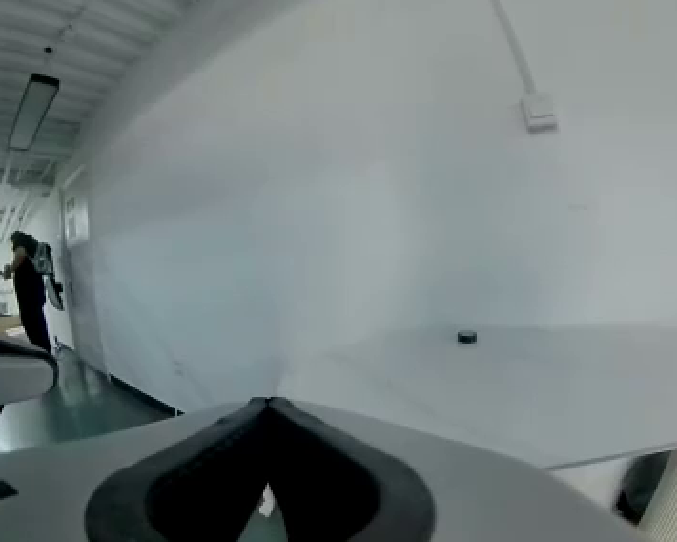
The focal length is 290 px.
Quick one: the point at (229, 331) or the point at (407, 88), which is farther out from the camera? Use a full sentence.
Ranking the point at (407, 88) and the point at (229, 331) by depth, the farther comes out as the point at (229, 331).
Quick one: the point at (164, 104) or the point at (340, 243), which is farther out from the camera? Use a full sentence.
Ranking the point at (340, 243) and the point at (164, 104) by depth, the farther comes out as the point at (164, 104).
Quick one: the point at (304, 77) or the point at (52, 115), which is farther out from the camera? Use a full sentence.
Ranking the point at (52, 115) and the point at (304, 77) by depth, the farther comes out as the point at (52, 115).
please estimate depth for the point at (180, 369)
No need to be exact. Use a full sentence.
The z-distance from the camera to the point at (180, 369) is 146 centimetres.
